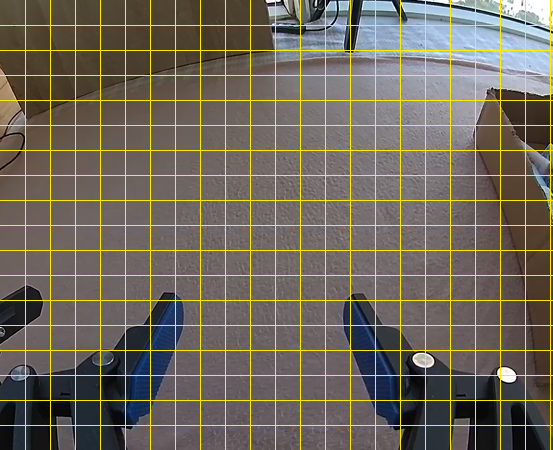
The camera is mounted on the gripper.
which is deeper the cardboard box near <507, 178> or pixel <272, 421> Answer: The cardboard box near <507, 178>.
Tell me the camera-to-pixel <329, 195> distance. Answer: 25.7 cm.
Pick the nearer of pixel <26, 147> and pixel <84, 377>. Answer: Pixel <84, 377>.
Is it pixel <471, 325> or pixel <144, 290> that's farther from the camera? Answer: Pixel <144, 290>.
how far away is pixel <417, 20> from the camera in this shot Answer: 43.9 cm.
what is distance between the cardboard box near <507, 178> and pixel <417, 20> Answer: 42.4 cm.
